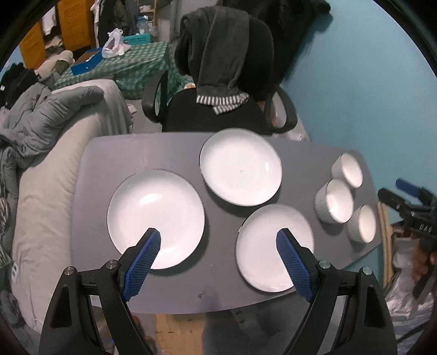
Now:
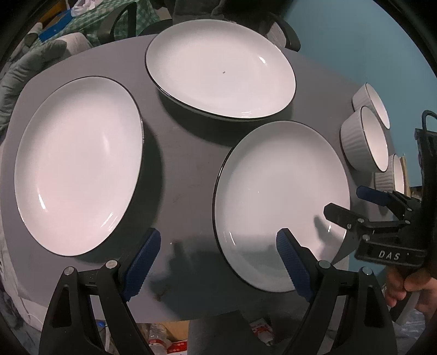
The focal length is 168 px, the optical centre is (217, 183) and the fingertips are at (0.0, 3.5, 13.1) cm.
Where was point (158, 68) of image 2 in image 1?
[205, 169]
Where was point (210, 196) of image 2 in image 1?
[233, 243]
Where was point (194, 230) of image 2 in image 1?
[222, 260]
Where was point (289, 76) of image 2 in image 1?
[278, 175]
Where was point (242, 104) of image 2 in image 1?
[250, 193]
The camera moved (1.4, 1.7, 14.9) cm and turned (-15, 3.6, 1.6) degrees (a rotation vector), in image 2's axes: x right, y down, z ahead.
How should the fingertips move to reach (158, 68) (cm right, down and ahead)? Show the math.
In image 1: (205, 169)
Lens distortion: too large to triangulate
Depth by eye ~ 12.8 cm
Right of the camera ~ -5.9 cm
Down from the camera ~ -11.3 cm
From the fingertips = (right, down, depth) - fingertips = (-5.9, -11.3, 12.8) - (0.0, 3.5, 13.1) = (-5.9, -14.8, -0.3) cm
Would closing now pinch that exact spot? no
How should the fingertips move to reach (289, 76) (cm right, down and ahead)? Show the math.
In image 1: (278, 175)
Lens distortion: too large to triangulate
Depth by eye ~ 14.7 cm
Right of the camera ~ 8.1 cm
Down from the camera ~ -12.0 cm
From the fingertips = (right, down, depth) - fingertips = (8.1, -12.0, 14.7) - (0.0, 3.5, 13.1) = (8.1, -15.5, 1.6) cm
Would closing now pinch that exact spot? no
